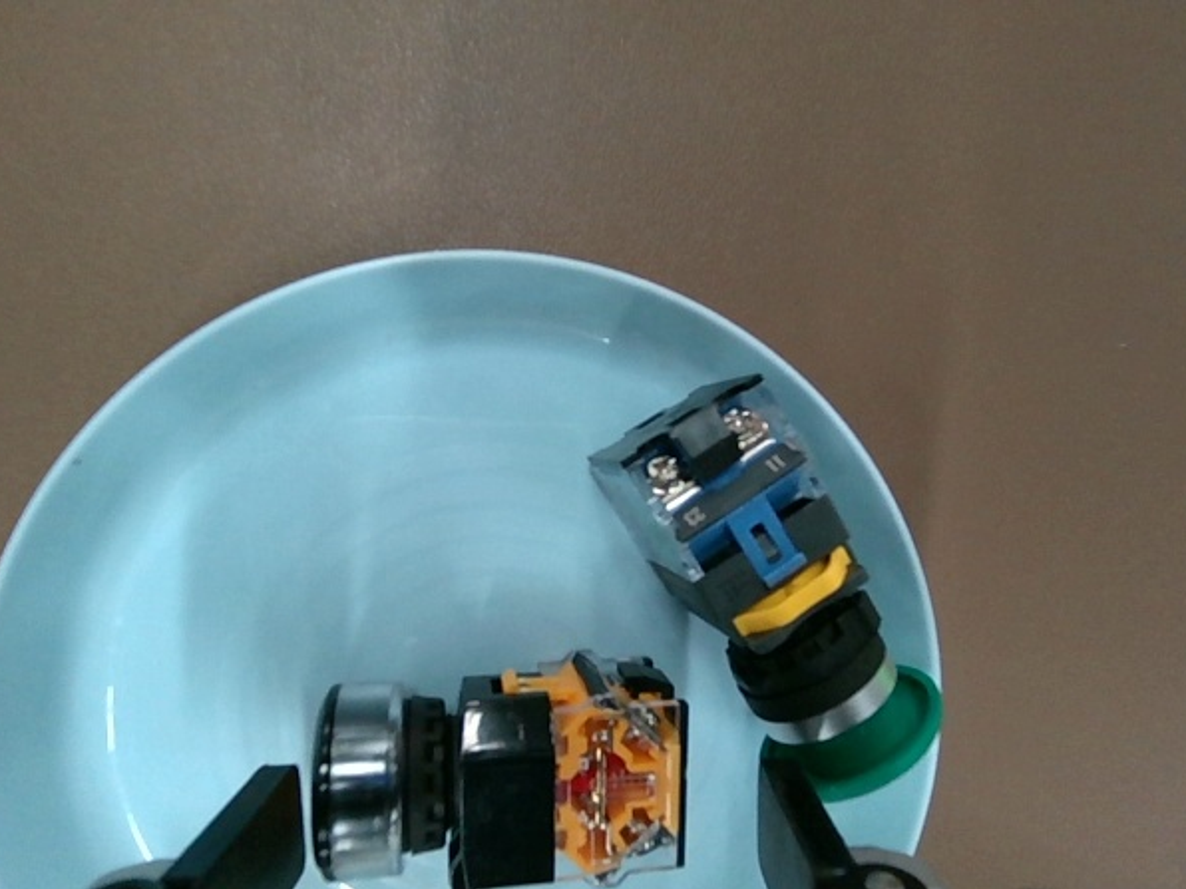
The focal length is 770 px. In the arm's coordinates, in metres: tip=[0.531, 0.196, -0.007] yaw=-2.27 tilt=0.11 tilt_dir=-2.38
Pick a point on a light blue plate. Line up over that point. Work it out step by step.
Light blue plate: pixel (239, 518)
Spot straight below the gripper: (535, 777)
Error right in the picture ≈ -0.058 m
Error up in the picture ≈ 0.057 m
Picture right, in the arm's axes = (cos(yaw), sin(yaw)) = (cos(-2.27), sin(-2.27)) = (-0.644, -0.765)
Picture up, in the arm's axes = (-sin(yaw), cos(yaw)) = (0.765, -0.644)
Move = error right · picture right + error up · picture up = -0.058 · (-0.644, -0.765) + 0.057 · (0.765, -0.644) = (0.081, 0.008) m
New position = tip + move = (0.531, 0.196) + (0.081, 0.008) = (0.612, 0.204) m
Length of the move = √(0.081² + 0.008²) = 0.081 m
Lined up already (within 0.02 m)? 0.081 ≥ 0.02, so no
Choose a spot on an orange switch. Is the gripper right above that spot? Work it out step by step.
Orange switch: pixel (538, 786)
Spot straight below the gripper: (535, 777)
Error right in the picture ≈ 0.000 m
Error up in the picture ≈ 0.011 m
Picture right, in the arm's axes = (cos(yaw), sin(yaw)) = (cos(-2.27), sin(-2.27)) = (-0.644, -0.765)
Picture up, in the arm's axes = (-sin(yaw), cos(yaw)) = (0.765, -0.644)
Move = error right · picture right + error up · picture up = 0.000 · (-0.644, -0.765) + 0.011 · (0.765, -0.644) = (0.008, -0.007) m
New position = tip + move = (0.531, 0.196) + (0.008, -0.007) = (0.539, 0.189) m
Length of the move = √(0.008² + (-0.007)²) = 0.011 m
Lined up (within 0.02 m)? 0.011 < 0.02, so yes
